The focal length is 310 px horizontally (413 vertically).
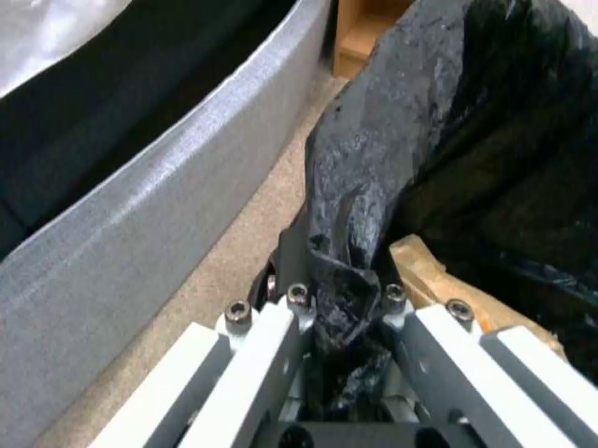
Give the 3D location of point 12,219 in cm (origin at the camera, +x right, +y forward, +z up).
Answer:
(-27.5, 28.7, 0.1)

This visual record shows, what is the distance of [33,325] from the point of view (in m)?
0.308

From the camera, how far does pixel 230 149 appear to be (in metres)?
0.467

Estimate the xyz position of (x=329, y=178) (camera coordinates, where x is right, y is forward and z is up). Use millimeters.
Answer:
(11, 111, 12)

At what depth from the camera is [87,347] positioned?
14.88 inches

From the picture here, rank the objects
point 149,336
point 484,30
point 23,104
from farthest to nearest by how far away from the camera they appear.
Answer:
point 149,336, point 23,104, point 484,30

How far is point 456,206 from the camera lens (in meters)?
0.209

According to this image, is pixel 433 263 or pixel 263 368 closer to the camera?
pixel 263 368

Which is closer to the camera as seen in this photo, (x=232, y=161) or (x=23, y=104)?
(x=23, y=104)

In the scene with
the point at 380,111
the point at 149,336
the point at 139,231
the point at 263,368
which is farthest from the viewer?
the point at 149,336

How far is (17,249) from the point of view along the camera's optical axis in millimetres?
298

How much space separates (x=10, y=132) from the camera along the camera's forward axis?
0.252m

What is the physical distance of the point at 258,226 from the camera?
0.557 meters

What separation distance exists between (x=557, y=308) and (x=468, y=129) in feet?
0.374

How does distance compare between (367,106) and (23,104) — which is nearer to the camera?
(367,106)

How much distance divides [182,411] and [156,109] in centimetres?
36.9

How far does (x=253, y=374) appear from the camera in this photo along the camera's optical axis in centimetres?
7.0

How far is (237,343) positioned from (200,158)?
36.0 cm

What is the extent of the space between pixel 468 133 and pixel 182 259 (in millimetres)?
410

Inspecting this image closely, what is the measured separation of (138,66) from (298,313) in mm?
337

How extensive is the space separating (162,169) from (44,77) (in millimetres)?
137

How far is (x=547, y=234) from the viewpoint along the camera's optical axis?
0.625 feet

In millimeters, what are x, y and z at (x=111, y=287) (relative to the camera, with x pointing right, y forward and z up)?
(-232, 372, -61)
